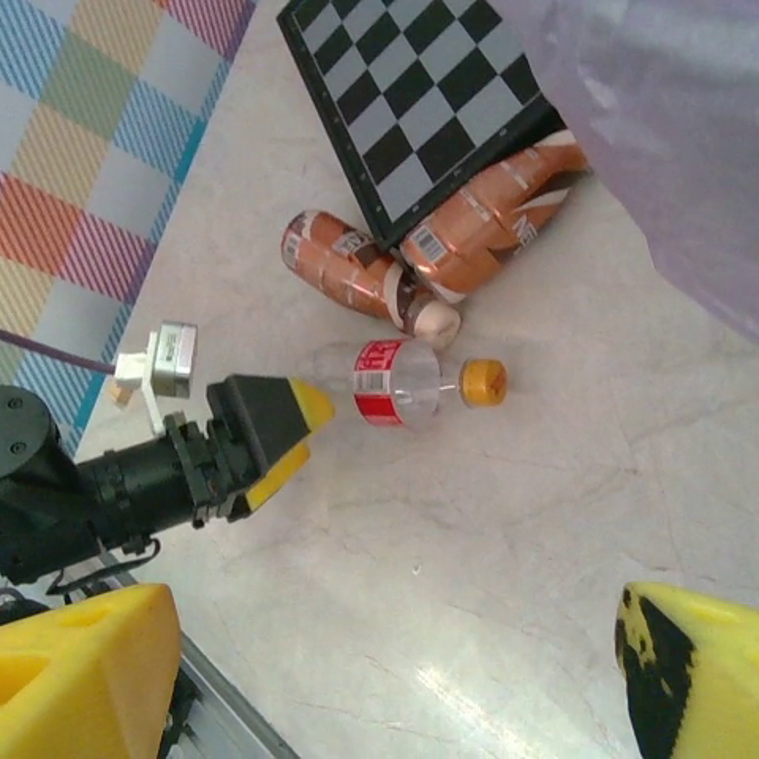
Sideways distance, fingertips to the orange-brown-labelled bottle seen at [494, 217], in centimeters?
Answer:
6.5 cm to the right
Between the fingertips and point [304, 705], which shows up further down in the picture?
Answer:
point [304, 705]
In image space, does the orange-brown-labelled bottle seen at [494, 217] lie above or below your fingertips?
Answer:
above
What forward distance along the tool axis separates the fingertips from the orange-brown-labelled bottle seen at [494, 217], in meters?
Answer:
0.333 m
